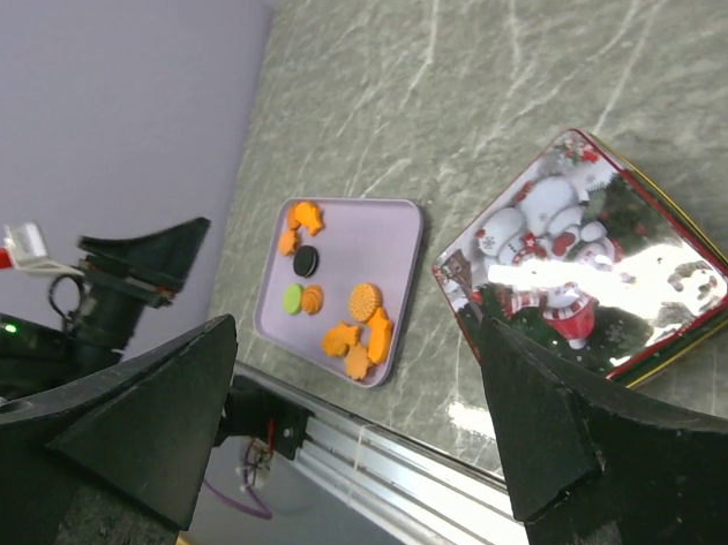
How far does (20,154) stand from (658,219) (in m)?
0.825

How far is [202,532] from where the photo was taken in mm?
731

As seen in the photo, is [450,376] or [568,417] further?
[450,376]

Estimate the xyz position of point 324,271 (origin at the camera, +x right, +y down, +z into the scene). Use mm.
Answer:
(-54, -2, 626)

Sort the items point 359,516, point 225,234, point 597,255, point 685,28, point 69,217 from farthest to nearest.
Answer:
point 225,234 > point 69,217 > point 359,516 > point 685,28 > point 597,255

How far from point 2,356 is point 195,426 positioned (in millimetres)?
362

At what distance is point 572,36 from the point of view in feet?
1.376

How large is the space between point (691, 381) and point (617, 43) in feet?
0.944

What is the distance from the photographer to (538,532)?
0.096 m

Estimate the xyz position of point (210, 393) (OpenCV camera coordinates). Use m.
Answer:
(-0.043, 0.034, 0.128)

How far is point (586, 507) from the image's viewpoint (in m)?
0.074

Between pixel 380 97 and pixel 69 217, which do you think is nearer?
pixel 380 97

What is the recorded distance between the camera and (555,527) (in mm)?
86

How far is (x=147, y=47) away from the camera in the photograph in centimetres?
79.5

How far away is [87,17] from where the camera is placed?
73.4 centimetres

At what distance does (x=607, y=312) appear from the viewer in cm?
28.9

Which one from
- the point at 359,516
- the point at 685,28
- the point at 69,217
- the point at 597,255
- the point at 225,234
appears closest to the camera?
the point at 597,255

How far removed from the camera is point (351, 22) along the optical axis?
0.703 metres

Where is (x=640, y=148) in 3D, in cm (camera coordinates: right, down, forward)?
(22.2, -10.0, 35.7)

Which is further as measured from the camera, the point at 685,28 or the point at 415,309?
the point at 415,309

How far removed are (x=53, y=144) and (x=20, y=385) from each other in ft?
1.547

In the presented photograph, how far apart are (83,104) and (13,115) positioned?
0.321 feet

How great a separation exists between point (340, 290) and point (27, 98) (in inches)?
22.43
